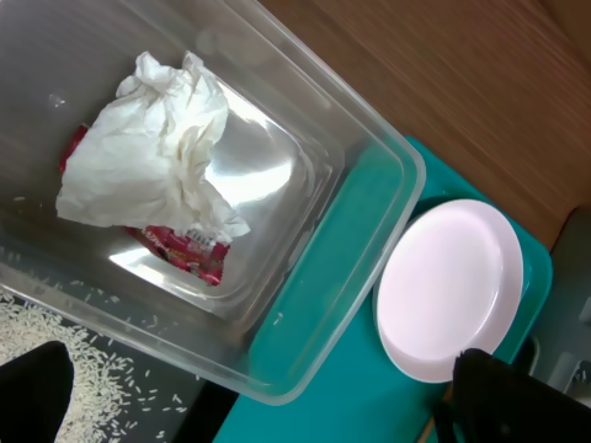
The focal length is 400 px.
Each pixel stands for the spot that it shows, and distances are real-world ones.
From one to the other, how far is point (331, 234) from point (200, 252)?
120mm

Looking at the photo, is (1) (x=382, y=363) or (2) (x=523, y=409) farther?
(1) (x=382, y=363)

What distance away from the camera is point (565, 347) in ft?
1.453

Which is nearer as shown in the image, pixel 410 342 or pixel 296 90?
pixel 296 90

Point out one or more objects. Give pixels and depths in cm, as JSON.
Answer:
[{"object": "crumpled napkin", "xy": [159, 140], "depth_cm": 25.3}, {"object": "red sauce packet", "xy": [182, 246], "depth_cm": 26.7}]

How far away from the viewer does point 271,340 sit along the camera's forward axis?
0.353 meters

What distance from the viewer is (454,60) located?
1.305 ft

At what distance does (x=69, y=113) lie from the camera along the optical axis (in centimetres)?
26.4

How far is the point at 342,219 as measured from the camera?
34.4 cm

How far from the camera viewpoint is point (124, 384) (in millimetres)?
306

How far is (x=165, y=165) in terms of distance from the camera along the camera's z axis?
257 millimetres

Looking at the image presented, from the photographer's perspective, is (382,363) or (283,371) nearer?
(283,371)

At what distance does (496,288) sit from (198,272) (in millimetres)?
342

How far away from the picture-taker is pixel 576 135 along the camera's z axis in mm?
483

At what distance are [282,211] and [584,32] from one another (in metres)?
0.385

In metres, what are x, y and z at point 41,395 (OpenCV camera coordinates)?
(-0.053, 0.036, 0.079)

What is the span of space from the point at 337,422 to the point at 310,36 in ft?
1.184

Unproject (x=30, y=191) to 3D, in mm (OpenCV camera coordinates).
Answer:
(-183, -21, 261)
